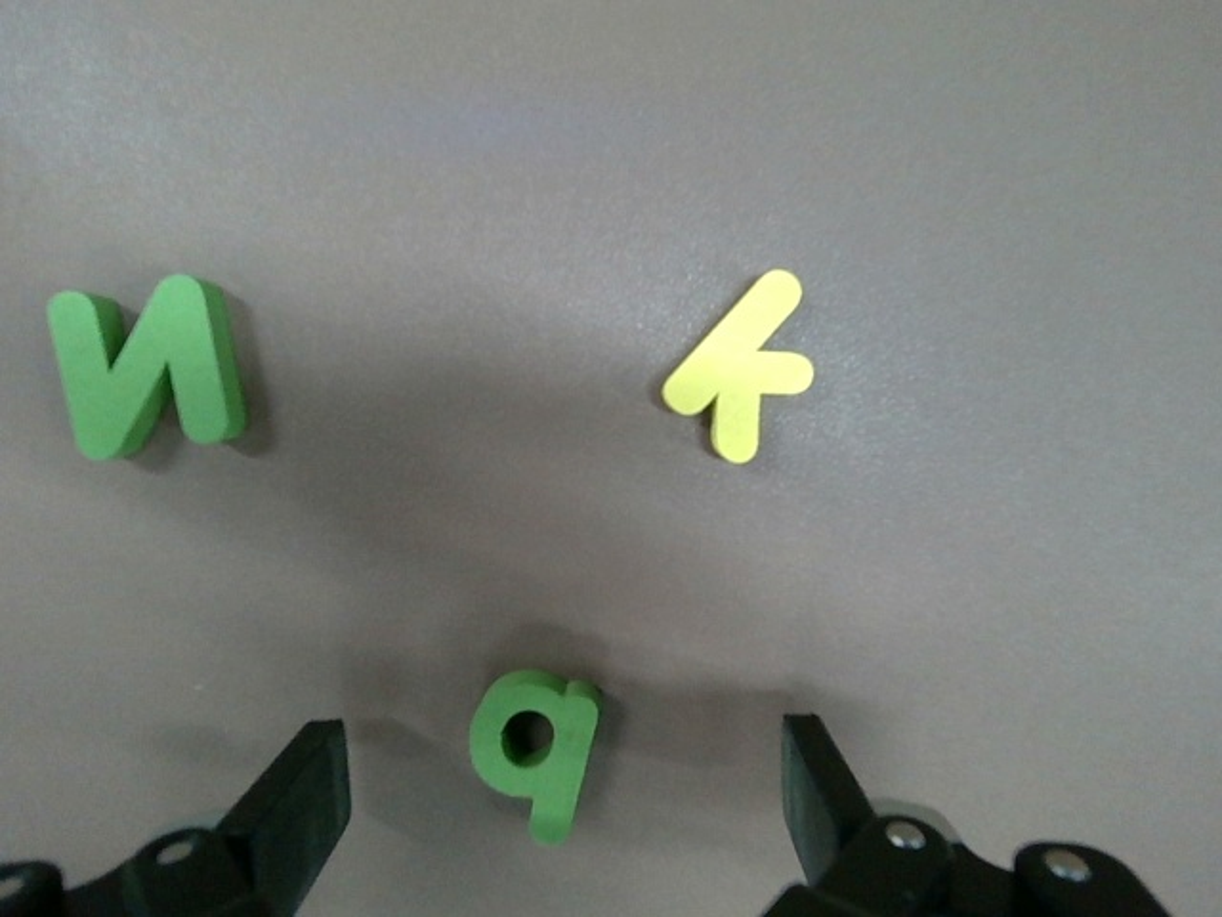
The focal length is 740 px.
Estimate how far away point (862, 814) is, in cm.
11.3
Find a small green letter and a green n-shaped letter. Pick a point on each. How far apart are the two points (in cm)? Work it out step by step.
Small green letter: at (545, 774), depth ≈ 14.6 cm
Green n-shaped letter: at (176, 354), depth ≈ 13.6 cm
Gap across the image ≈ 10.6 cm
Depth gap = 14.6 - 13.6 = 1.0 cm
Total distance = √(gap across the image² + depth gap²) = √(10.6² + 1.0²) = 10.6 cm
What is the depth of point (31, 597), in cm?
14.6
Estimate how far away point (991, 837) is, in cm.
15.5
